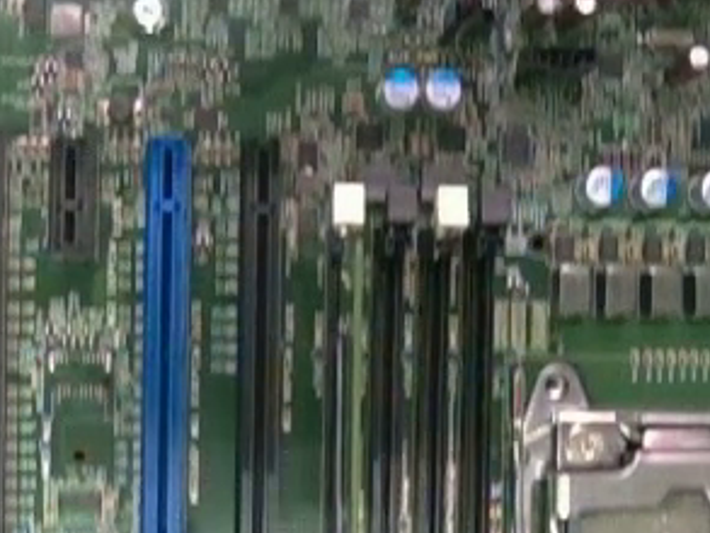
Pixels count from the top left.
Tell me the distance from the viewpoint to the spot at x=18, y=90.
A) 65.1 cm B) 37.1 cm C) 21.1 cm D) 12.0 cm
C)
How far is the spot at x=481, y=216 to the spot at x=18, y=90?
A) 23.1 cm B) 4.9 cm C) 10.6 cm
C)
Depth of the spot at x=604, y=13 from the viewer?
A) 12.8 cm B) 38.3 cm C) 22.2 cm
C)
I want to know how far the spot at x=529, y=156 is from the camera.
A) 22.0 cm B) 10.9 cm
A)
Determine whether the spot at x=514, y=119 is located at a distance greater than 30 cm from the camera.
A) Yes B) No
B)
